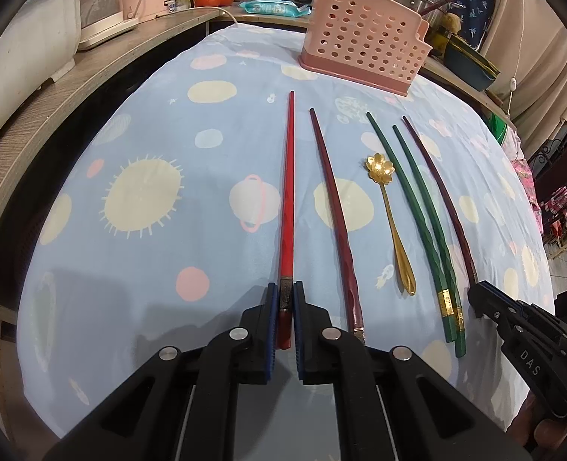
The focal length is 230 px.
### Along the viewing direction, how far away is the bright red chopstick at (287,195)? Answer in a sentence.
That's 155 millimeters.

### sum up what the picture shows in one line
Robot grippers are working over a cloth-covered table where red and green sticks and a gold utensil are laid out.

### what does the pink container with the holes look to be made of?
Plastic

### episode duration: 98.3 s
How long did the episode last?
The episode lasted 98.3 s.

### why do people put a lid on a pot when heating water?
The lid traps heat and steam, so the water boils faster.

### Depth of the blue patterned cloth at (141,143) from the viewer? Answer in a sentence.
It's about 160 millimeters away.

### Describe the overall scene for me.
A table covered in a light blue patterned cloth has several chopsticks and a small gold utensil laid out on it. A pink perforated container sits at the far end, and black gripper parts reach in from the bottom and right. There is more household clutter in the background.

